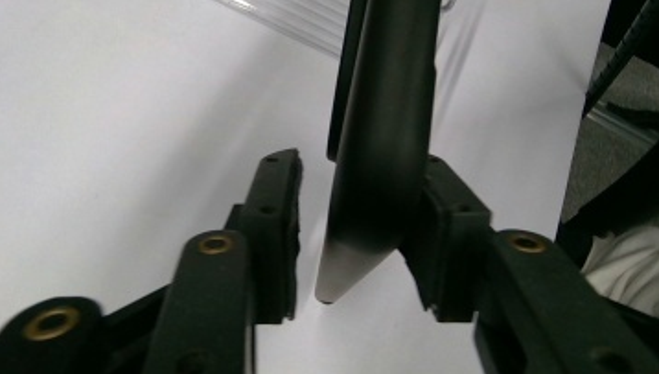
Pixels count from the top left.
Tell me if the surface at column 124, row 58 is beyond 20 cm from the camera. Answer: yep
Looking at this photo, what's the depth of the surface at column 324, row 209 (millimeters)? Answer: 244 mm
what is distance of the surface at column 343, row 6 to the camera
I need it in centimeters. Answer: 30.2 cm
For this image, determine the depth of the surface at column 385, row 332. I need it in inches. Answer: 8.8 in
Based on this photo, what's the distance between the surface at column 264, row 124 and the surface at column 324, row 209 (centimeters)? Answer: 6.8 cm
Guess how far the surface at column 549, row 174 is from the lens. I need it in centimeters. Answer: 28.6 cm
